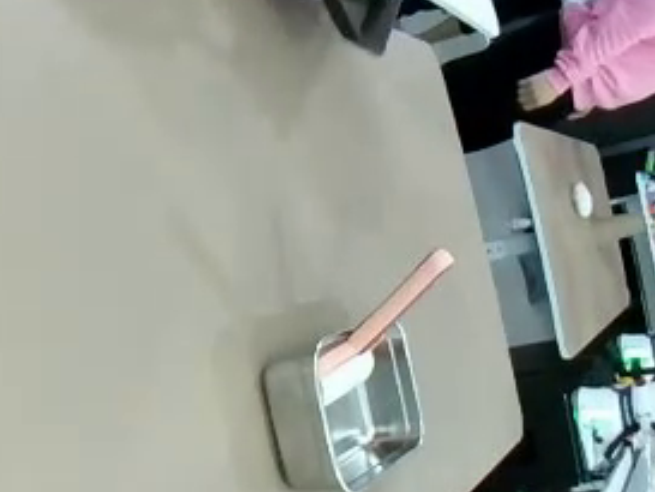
Input: Tell me which of the surface at (17,279) and the surface at (118,51) sits nearer to the lens.
Output: surface at (17,279)
Input: In terms of distance from the camera, by what margin does the surface at (531,159) exceed the surface at (104,114), in cm? Number only.
Output: 160.3
Input: How far off is the surface at (445,423) from whoever took this picture, in cm? Number only.
Output: 99.2
